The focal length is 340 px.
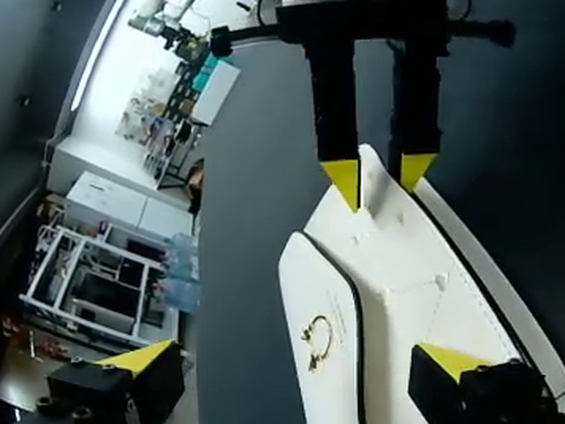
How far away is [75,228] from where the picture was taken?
4.01m

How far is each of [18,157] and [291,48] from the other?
502.7 cm

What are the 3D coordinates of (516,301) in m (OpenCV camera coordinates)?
(0.122, 0.045, 0.139)

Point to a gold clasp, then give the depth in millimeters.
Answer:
(320,339), 186 millimeters

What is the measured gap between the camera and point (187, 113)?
16.984ft

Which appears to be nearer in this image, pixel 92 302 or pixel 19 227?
pixel 92 302

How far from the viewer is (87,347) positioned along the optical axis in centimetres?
250.7

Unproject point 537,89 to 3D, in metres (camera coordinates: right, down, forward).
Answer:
(0.166, -0.085, 0.163)

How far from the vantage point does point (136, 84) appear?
5.18 meters

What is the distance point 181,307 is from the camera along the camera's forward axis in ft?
10.49

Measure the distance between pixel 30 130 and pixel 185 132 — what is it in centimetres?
258.5

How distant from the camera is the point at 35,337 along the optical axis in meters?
2.51

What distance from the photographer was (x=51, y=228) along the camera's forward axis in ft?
12.03

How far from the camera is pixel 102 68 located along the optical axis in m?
4.84

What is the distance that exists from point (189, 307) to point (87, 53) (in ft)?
14.80

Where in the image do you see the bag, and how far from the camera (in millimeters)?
[367,363], 150 millimeters

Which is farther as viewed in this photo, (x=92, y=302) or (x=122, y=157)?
(x=122, y=157)

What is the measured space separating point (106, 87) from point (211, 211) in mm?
5601

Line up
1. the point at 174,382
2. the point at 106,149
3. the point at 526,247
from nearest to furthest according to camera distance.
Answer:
the point at 174,382, the point at 526,247, the point at 106,149
